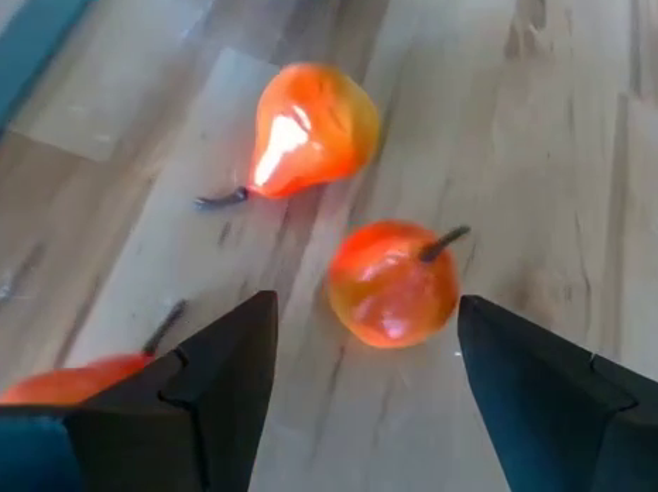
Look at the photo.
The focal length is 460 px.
the orange fruit real width (millimetres)	32
